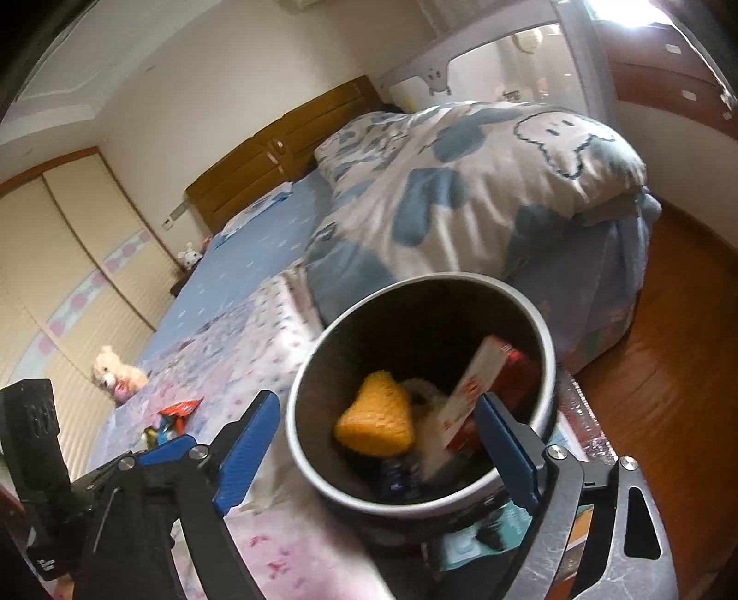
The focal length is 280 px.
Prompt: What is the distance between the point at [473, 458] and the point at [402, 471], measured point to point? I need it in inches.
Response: Around 2.6 inches.

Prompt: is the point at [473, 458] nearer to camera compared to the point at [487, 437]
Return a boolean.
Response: False

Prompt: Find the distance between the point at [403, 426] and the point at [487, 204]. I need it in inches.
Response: Around 10.4 inches.

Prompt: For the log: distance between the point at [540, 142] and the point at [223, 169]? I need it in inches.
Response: Around 94.2 inches.

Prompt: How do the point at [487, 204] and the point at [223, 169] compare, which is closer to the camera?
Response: The point at [487, 204].

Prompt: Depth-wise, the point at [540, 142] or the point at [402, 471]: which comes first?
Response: The point at [402, 471].

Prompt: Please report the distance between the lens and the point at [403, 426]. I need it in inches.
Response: Around 9.2 inches.

